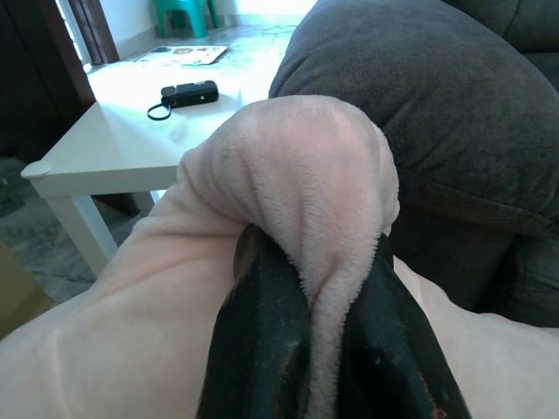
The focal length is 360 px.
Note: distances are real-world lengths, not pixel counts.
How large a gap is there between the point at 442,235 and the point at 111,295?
0.285 m

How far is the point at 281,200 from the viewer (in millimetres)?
67

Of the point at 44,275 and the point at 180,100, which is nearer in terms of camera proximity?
the point at 180,100

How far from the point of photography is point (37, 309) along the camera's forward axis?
31.44 inches

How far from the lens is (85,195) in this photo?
2.031 feet

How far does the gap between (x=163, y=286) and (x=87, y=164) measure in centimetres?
57.3

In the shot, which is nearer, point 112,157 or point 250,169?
point 250,169

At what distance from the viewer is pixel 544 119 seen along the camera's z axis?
0.784ft

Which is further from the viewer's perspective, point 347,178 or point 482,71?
point 482,71

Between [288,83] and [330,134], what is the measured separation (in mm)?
218

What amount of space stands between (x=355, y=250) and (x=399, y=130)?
19.6 centimetres

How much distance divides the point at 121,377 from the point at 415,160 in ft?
0.695

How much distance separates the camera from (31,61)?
83.4cm

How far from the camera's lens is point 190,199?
4.55 inches

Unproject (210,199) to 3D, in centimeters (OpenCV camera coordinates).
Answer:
(-2.0, -0.2, 10.5)

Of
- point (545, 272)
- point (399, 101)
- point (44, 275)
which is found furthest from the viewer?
point (44, 275)

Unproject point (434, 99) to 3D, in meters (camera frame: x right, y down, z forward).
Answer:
(0.103, -0.070, 0.232)

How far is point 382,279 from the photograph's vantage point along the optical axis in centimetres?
6.2

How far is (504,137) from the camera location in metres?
0.232

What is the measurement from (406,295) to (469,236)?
294mm

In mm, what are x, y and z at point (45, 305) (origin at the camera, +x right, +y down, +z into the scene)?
(-544, 232, 819)

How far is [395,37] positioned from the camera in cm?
25.9

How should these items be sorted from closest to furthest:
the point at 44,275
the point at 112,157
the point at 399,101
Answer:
the point at 399,101 → the point at 112,157 → the point at 44,275
